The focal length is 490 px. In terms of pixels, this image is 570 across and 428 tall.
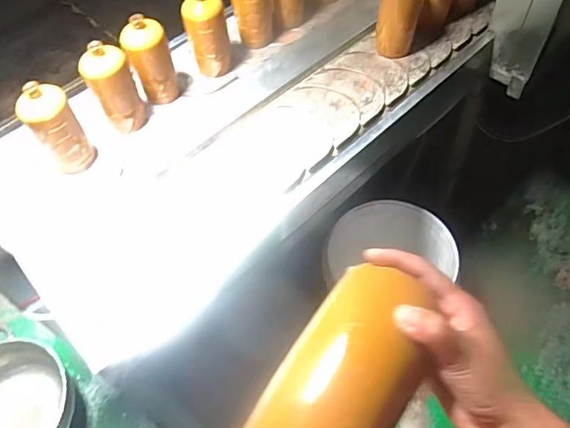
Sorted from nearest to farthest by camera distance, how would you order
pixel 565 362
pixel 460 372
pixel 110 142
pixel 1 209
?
pixel 460 372 → pixel 1 209 → pixel 110 142 → pixel 565 362

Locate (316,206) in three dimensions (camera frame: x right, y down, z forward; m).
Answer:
(0.057, -0.017, 0.908)

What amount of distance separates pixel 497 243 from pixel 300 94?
93.1cm

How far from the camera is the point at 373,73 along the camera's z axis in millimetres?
1038

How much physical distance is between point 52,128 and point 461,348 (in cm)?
78.1

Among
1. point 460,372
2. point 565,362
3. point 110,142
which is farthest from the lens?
point 565,362

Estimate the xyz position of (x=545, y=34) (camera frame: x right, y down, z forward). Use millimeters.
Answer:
(522, -361, 974)

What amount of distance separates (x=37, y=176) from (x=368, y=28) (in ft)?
2.55

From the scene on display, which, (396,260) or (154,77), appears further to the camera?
(154,77)

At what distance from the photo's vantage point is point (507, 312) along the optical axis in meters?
1.46

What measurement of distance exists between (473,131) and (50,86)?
108.0cm

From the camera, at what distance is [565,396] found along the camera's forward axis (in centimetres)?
132.4

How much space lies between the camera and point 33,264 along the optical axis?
82.9 centimetres

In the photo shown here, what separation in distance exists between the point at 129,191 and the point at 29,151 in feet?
0.68

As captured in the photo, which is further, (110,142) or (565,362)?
(565,362)

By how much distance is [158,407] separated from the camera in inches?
54.60

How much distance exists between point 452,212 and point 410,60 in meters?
0.58

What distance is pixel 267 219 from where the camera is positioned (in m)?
0.89

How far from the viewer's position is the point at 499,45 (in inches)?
41.85

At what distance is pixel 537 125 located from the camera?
4.646 feet

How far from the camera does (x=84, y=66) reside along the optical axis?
0.87 metres

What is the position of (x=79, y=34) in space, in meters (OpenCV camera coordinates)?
(-0.911, -0.802, 2.131)

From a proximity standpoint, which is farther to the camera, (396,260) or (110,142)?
(110,142)
